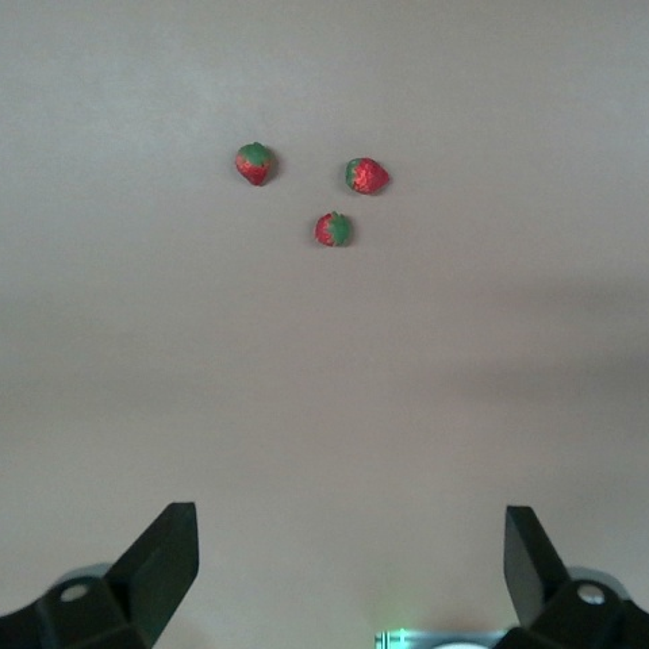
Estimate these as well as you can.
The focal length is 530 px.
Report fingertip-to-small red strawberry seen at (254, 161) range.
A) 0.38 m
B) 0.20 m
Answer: A
